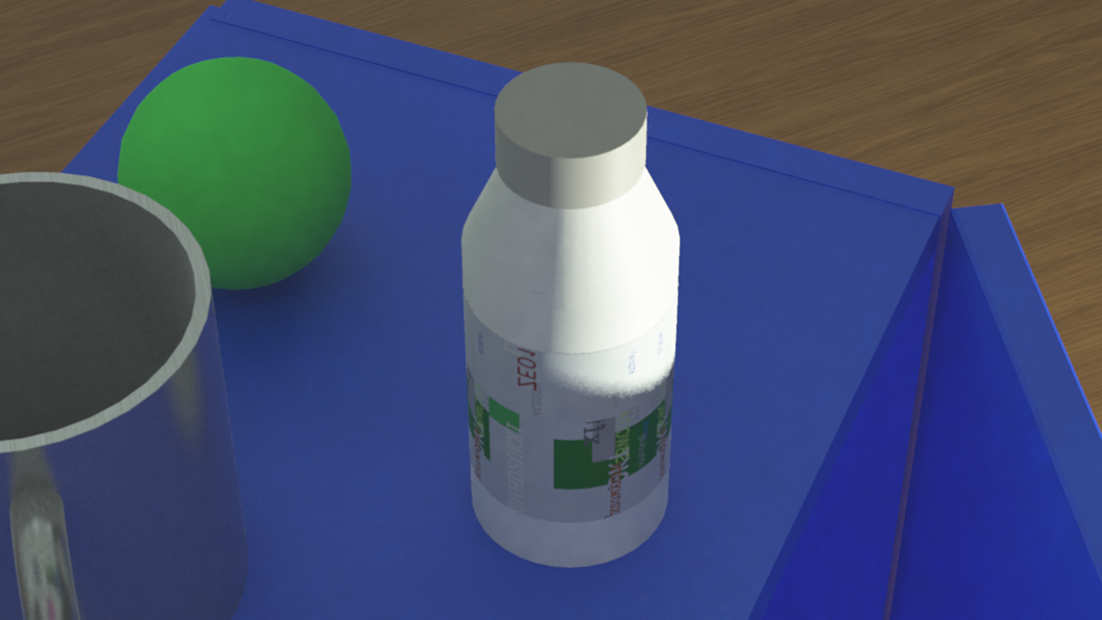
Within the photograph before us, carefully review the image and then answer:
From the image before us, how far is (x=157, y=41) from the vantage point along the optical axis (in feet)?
5.329

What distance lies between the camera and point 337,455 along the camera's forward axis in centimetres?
55.5

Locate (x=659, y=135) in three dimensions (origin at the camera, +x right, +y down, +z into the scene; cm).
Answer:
(2.9, -4.7, 63.8)

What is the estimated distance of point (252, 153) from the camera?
21.94 inches

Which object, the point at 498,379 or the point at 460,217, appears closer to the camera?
the point at 498,379

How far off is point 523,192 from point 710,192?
0.527 feet

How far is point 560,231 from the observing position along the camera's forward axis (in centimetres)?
47.1

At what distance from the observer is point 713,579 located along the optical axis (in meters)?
0.528

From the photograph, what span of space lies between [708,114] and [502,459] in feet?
3.509

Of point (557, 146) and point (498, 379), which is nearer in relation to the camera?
point (557, 146)

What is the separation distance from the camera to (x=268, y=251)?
56.7 cm

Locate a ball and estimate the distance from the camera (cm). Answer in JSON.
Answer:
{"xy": [242, 166], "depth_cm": 55.7}

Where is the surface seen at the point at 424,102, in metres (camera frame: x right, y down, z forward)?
(-0.035, -0.057, 0.650)

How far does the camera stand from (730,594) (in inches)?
20.66

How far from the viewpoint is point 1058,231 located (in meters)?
1.481

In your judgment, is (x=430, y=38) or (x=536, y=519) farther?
(x=430, y=38)

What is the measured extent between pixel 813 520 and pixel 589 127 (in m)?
0.274

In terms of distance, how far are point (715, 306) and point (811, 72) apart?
102.7 cm
